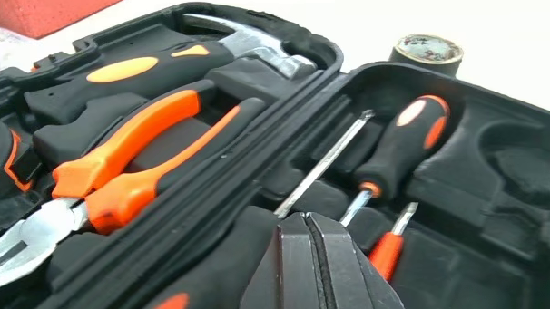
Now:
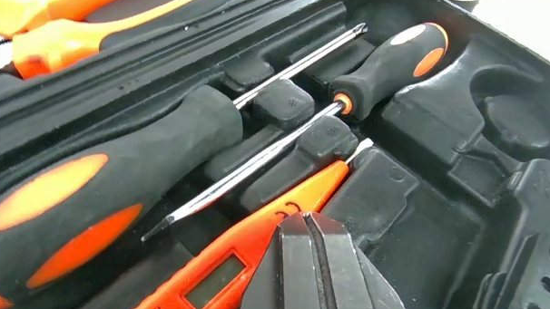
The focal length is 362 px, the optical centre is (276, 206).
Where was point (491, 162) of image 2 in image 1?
[518, 216]
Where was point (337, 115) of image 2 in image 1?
[368, 205]
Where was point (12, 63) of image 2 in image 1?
[88, 221]
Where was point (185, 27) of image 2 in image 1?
[222, 155]
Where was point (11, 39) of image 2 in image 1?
[84, 199]
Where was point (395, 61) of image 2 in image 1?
[406, 141]
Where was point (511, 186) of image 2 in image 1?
[544, 238]
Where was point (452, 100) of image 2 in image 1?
[466, 166]
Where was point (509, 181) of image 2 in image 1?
[541, 232]
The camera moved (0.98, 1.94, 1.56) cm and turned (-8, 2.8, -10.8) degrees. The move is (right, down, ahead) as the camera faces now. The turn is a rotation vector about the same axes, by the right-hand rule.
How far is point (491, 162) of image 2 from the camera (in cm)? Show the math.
In image 1: (518, 216)
Lens distortion: small
Corrected for the turn = (518, 216) rotated by (8, -2.8, 10.8) degrees = (491, 208)
Parallax in y = 208 - 162 = 46 px
Pixels from centre = 208 - 206 = 2 px
Depth = (focal length * move down - pixels from centre * move ahead) / parallax = (362 * 1.94 - 2 * 1.56) / 46 = (702.28 - 3.12) / 46 = 699.16 / 46 = 15.2 cm
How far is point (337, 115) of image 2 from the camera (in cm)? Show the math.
In image 1: (368, 205)
Lens distortion: small
Corrected for the turn = (368, 205) rotated by (8, -2.8, 10.8) degrees = (353, 170)
Parallax in y = 170 - 115 = 55 px
Pixels from centre = 170 - 206 = -36 px
Depth = (focal length * move down - pixels from centre * move ahead) / parallax = (362 * 1.94 - (-36) * 1.56) / 55 = (702.28 - (-56.16)) / 55 = 758.44 / 55 = 13.8 cm
